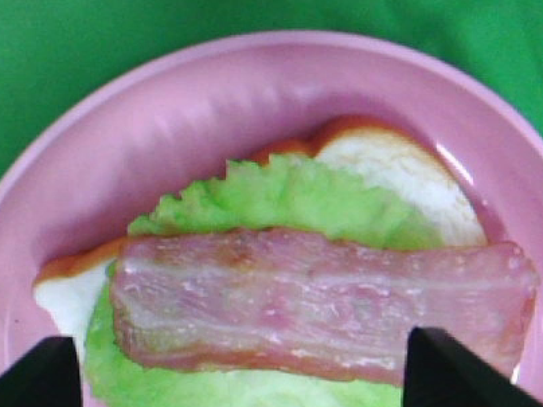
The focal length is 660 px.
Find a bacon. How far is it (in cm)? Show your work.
Position in the image: (274, 300)
Edge pixels: (110, 292), (530, 318)
Size in the image = √((530 − 110)² + (318 − 292)²) = 421 px
Physical size ≈ 12.8 cm
Depth = focal length × physical size ÷ size in the image = 660 × 12.8 ÷ 421 = 20.1 cm
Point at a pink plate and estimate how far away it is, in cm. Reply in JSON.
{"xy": [161, 126], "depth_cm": 21.0}
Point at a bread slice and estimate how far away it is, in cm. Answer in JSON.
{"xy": [362, 145], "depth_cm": 20.3}
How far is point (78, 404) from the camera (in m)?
0.118
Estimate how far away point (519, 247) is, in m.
0.208
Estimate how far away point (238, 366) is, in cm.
20.1
